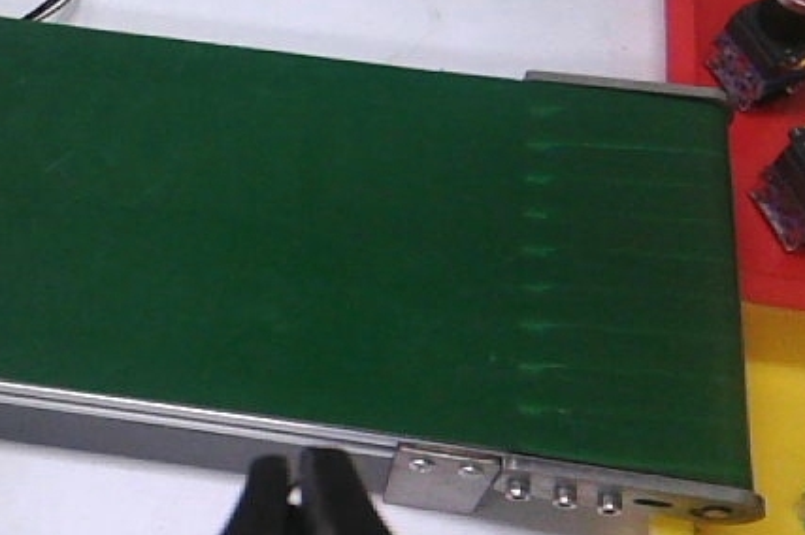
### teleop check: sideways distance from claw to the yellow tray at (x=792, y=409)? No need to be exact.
Right by 19 centimetres.

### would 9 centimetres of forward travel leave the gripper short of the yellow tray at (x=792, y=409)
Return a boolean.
True

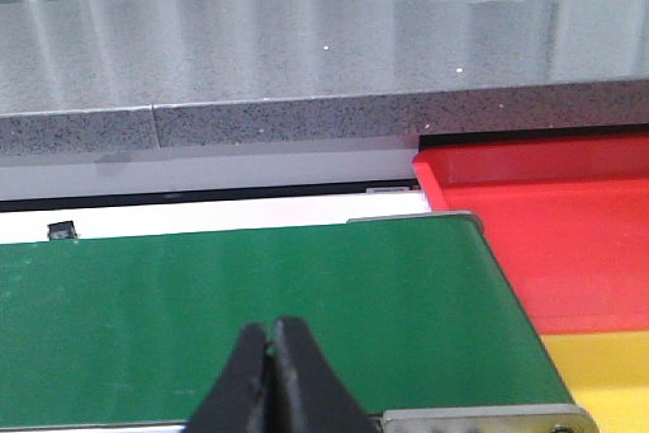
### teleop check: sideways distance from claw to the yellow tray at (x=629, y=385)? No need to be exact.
Right by 18 centimetres.

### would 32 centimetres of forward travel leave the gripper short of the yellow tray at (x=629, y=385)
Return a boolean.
False

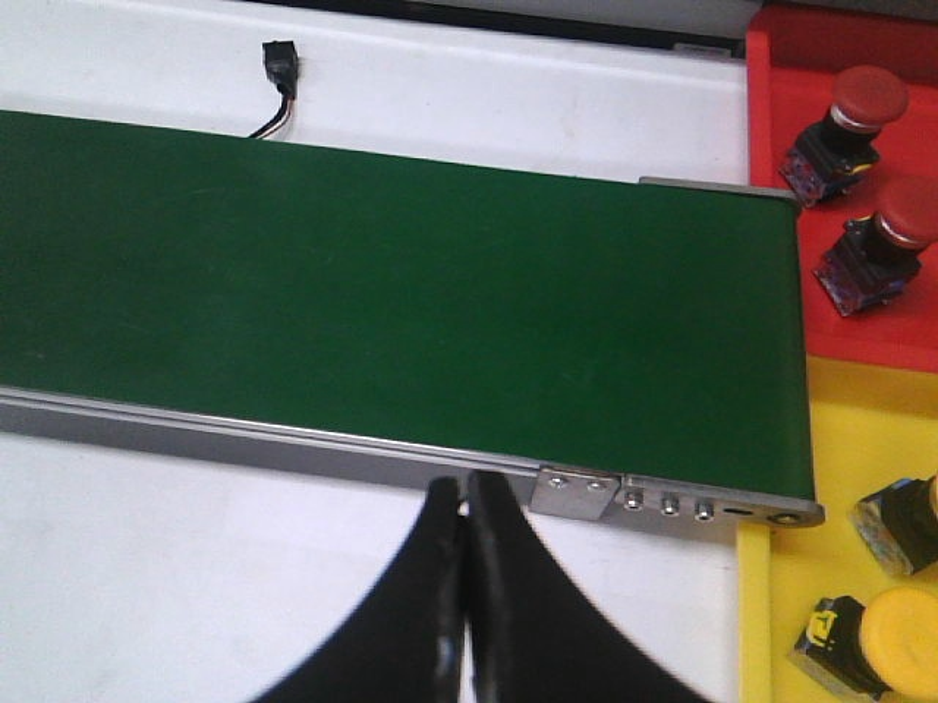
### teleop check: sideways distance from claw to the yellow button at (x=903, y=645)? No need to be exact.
Right by 15 centimetres.

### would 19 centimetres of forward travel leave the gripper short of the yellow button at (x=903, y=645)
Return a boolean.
False

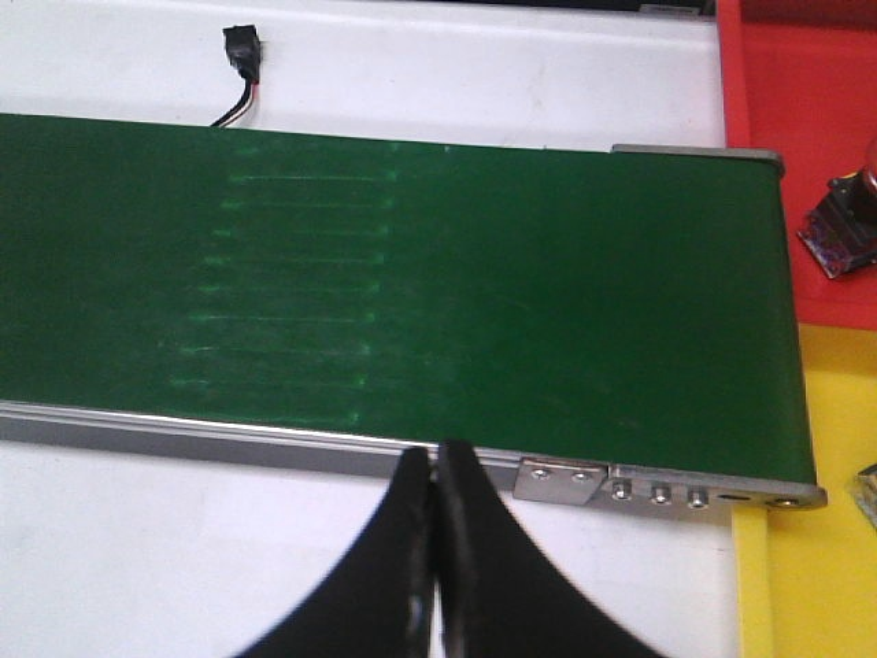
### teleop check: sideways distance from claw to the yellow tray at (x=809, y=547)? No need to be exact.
Right by 16 centimetres.

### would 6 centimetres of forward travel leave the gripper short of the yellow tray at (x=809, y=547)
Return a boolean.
True

